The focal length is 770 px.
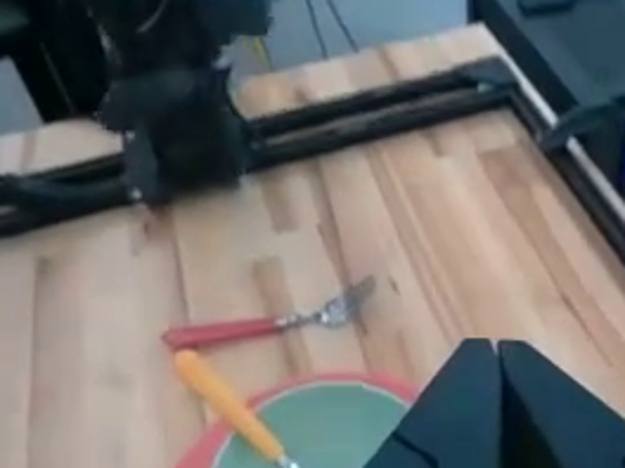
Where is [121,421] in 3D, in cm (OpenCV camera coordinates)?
(-14.9, 15.2, 64.4)

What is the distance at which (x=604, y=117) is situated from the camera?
2.581 ft

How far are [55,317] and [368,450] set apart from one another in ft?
1.12

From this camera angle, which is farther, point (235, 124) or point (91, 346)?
point (235, 124)

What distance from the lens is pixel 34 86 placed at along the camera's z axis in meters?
1.12

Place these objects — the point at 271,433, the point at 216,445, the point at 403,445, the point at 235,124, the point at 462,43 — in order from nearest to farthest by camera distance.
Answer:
the point at 403,445, the point at 271,433, the point at 216,445, the point at 235,124, the point at 462,43

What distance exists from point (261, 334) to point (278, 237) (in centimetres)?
11.9

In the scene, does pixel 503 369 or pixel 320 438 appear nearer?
pixel 503 369

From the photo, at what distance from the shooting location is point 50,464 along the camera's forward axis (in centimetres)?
62.7

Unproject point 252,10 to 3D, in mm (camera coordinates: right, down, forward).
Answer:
(-42, -168, 589)

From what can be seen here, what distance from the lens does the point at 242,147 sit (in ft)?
2.73

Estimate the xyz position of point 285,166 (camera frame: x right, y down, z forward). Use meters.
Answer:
(-0.026, -0.073, 0.845)

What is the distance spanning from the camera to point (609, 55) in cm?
122.6

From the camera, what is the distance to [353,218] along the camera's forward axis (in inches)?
30.37

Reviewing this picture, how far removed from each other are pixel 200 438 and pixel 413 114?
1.438 feet

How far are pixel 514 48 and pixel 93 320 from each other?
3.057ft

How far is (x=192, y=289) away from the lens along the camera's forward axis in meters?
0.74

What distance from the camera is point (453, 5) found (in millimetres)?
2932

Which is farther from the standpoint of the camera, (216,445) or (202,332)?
(202,332)

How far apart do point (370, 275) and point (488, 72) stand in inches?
13.11

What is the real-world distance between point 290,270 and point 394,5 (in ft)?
8.02

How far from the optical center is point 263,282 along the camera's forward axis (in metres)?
0.73

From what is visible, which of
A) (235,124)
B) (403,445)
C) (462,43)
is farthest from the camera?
(462,43)
